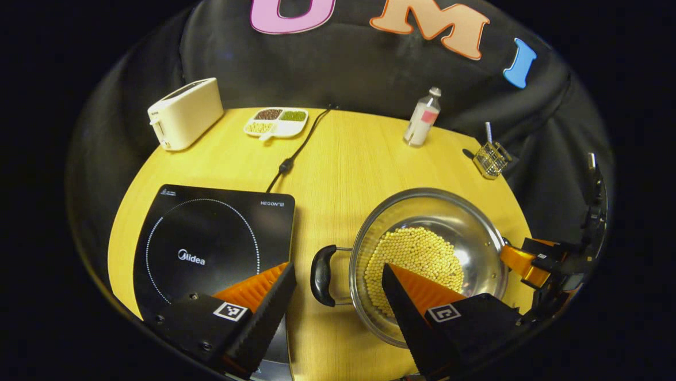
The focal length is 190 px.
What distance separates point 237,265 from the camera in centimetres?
17.6

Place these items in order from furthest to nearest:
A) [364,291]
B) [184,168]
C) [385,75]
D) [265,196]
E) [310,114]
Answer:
[310,114] > [385,75] > [184,168] > [265,196] > [364,291]

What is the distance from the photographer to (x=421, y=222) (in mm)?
261

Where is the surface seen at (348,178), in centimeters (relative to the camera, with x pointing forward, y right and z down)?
(36.0, 2.1, -2.6)

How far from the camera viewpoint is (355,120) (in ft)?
1.69

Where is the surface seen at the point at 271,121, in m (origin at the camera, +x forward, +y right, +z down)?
(0.429, -0.173, -0.203)

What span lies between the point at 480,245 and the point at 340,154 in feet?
1.14

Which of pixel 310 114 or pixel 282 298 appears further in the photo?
pixel 310 114

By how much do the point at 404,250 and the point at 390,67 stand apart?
0.49 meters

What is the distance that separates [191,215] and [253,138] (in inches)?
10.52

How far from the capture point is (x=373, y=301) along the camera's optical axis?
192mm

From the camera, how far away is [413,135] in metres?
0.43

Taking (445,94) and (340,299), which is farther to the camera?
(445,94)

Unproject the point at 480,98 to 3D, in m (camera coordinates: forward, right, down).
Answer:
(0.391, 0.461, -0.342)

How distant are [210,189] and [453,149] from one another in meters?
0.65

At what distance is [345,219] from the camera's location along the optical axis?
300mm

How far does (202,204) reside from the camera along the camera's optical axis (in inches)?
8.63

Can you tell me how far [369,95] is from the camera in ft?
1.51

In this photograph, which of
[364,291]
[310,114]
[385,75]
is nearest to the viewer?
[364,291]

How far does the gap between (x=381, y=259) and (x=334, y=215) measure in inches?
4.50

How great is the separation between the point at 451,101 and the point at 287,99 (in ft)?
1.68

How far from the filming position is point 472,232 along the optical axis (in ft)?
0.75

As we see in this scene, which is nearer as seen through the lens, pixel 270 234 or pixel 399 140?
pixel 270 234
